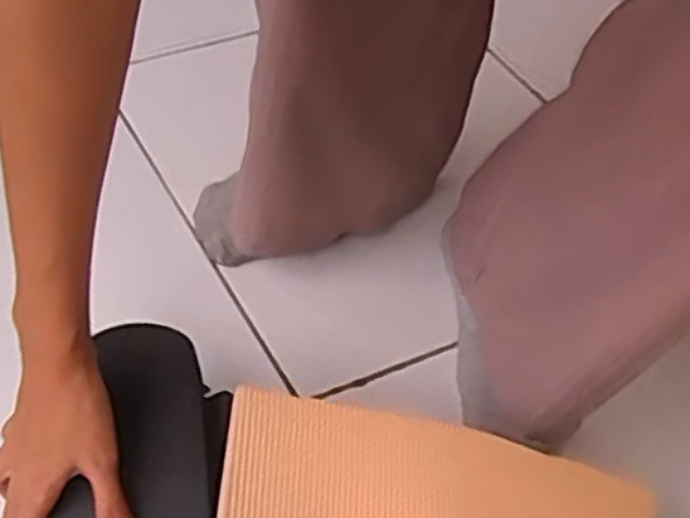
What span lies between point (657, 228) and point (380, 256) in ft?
0.89

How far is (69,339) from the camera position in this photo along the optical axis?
39.1cm

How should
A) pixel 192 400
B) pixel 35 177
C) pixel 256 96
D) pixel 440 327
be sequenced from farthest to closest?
pixel 440 327 → pixel 256 96 → pixel 192 400 → pixel 35 177

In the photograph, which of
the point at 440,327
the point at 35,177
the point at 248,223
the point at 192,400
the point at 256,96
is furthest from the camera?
the point at 440,327

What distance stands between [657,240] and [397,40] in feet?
0.61

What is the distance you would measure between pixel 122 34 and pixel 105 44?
0.034 ft

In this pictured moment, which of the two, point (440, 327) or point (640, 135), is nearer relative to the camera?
point (640, 135)

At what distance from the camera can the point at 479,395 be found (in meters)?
0.61

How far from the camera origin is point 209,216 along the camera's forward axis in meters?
0.68

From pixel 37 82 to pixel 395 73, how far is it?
291mm

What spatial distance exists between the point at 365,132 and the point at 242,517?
11.70 inches

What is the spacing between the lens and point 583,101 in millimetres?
537

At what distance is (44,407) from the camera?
40.3 cm

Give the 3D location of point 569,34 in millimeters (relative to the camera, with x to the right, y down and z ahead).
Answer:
(267, -283, 1152)

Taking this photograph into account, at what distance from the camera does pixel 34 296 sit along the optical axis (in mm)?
381

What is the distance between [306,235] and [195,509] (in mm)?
264

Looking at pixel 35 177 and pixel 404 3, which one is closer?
pixel 35 177

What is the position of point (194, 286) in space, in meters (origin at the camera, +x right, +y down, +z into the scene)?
(-0.124, 0.023, 0.665)

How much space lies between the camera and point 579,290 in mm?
536

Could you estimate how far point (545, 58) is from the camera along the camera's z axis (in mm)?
1155

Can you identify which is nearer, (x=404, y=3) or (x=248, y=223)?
(x=404, y=3)

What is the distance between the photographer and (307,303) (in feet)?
2.27

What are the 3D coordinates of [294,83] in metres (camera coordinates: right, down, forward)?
(-0.034, -0.108, 0.515)
